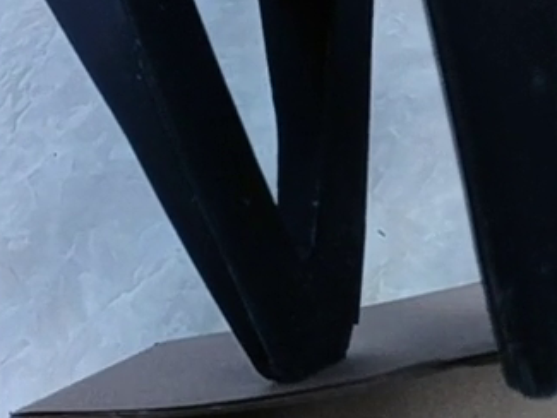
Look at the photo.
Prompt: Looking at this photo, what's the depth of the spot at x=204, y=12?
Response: 39.5 cm

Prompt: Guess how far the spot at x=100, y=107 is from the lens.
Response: 35.6 cm

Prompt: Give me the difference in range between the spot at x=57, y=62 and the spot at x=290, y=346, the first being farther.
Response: 33.6 cm

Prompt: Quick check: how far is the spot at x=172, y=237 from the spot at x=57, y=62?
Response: 20.0 cm

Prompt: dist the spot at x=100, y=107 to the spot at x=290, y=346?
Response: 31.9 cm

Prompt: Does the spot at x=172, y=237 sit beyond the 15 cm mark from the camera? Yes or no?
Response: Yes

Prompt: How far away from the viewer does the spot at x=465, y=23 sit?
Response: 3.9 cm

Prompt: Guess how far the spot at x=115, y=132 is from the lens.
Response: 33.9 cm

